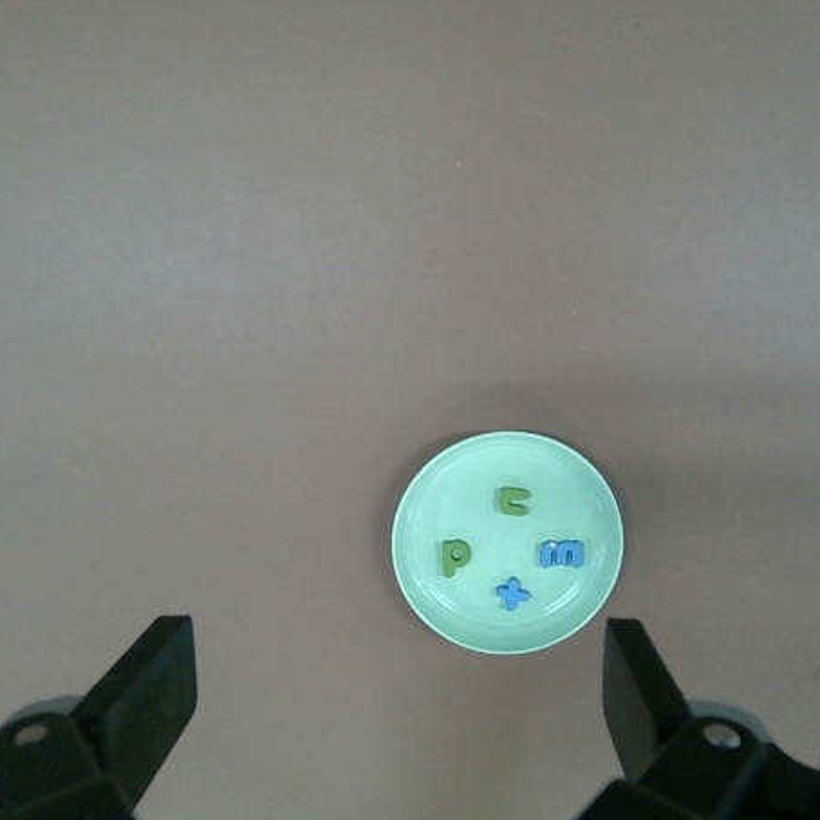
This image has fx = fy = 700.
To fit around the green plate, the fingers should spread 20.1cm.
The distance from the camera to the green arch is 61.5cm.
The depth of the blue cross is 62.1cm.
